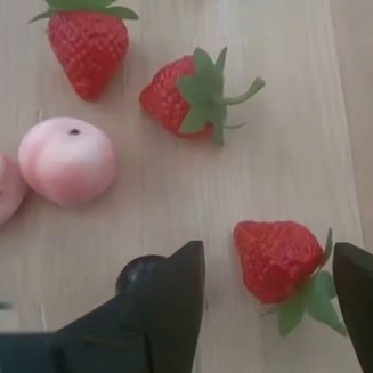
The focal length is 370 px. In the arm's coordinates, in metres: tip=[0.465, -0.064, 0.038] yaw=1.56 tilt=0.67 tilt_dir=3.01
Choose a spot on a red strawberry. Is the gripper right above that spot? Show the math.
Red strawberry: at (279, 259)
Where the gripper would land: (251, 274)
Error right in the image ≈ 0.010 m
Error up in the image ≈ 0.004 m
Image right, in the arm's axes = (cos(yaw), sin(yaw)) = (cos(1.56), sin(1.56)) = (0.011, 1.000)
Image up, in the arm's axes = (-sin(yaw), cos(yaw)) = (-1.000, 0.011)
Move = error right × image right + error up × image up = 0.010 × (0.011, 1.000) + 0.004 × (-1.000, 0.011) = (-0.004, 0.010) m
New position = tip + move = (0.465, -0.064) + (-0.004, 0.010) = (0.461, -0.054) m
Length of the move = √((-0.004)² + 0.010²) = 0.011 m
Lined up (within 0.02 m)? 0.011 < 0.02, so yes
